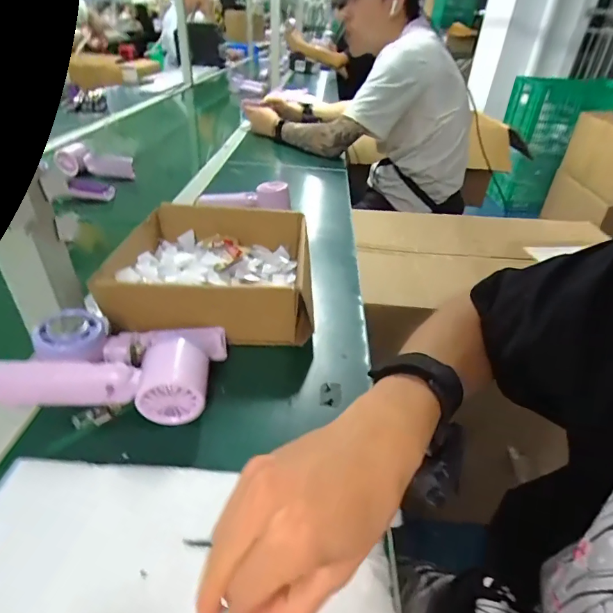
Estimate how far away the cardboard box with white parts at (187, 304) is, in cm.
49.5
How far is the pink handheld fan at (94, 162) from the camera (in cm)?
84.8
